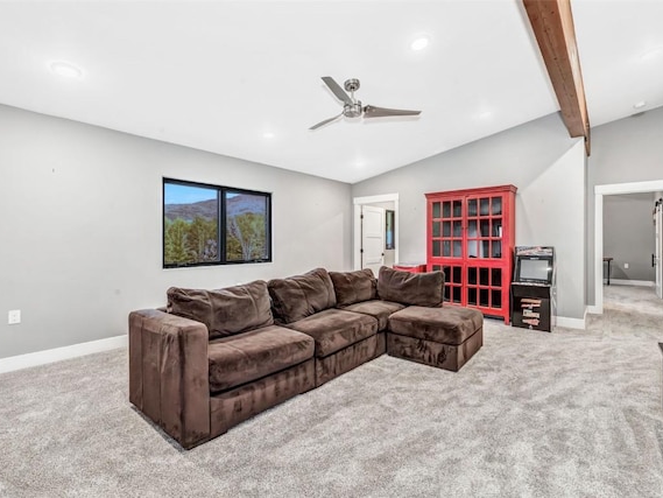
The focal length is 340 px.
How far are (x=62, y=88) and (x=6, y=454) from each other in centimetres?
276

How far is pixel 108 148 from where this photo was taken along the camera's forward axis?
382 cm

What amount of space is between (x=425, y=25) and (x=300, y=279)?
2447mm

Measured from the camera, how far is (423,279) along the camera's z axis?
3.87 m

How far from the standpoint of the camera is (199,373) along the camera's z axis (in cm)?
201

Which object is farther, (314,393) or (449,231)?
(449,231)

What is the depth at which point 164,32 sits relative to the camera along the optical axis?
2441 mm

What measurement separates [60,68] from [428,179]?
4.95 m

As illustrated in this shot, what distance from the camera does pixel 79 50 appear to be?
2548mm

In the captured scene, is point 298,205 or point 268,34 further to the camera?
point 298,205

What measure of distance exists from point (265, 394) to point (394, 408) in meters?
0.91

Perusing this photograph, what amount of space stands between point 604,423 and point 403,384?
1.33 meters

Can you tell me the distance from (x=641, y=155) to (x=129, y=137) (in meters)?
6.95

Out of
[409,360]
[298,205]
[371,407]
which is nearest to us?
[371,407]

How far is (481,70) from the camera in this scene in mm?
3358

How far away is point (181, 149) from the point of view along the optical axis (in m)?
4.43

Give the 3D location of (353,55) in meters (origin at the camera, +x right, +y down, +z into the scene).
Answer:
(0.19, -1.64, 2.91)

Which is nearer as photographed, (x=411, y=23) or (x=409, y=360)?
(x=411, y=23)

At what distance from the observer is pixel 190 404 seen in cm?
198

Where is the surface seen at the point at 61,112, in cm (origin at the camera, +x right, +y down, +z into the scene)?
(-262, -132, 342)

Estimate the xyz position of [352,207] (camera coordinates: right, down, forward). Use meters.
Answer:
(0.44, -0.86, 7.03)

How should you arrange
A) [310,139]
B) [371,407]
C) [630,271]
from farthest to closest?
[630,271]
[310,139]
[371,407]

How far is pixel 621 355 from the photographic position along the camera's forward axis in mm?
3449
